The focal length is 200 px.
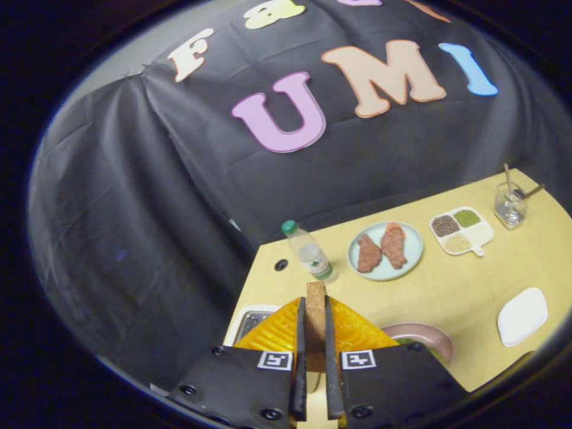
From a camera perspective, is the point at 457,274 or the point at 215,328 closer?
the point at 457,274

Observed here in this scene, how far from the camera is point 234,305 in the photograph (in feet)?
2.570

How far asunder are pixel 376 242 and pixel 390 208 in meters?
0.263

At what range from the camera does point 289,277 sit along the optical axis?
0.575m

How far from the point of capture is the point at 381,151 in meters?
0.571

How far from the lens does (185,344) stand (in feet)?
1.689

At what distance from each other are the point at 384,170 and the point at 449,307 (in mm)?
541

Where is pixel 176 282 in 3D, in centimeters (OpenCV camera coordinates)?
(-42.8, 28.2, 61.2)

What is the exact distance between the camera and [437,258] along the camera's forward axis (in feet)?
1.178

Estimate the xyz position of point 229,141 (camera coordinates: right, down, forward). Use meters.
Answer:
(-0.223, -0.312, 0.670)

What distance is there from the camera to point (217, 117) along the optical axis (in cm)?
61.6

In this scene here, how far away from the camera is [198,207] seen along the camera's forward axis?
76.0cm

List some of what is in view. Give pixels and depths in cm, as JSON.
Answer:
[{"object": "yellow table", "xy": [456, 286], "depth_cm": 27.1}, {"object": "green cap", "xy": [291, 227], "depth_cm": 40.0}, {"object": "white toaster", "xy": [250, 322], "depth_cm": 31.1}]

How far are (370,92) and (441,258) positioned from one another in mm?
590

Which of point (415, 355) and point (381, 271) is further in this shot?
point (381, 271)

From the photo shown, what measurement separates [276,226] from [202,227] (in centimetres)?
32.1

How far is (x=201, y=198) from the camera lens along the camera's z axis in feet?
2.577

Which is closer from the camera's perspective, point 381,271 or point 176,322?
point 381,271
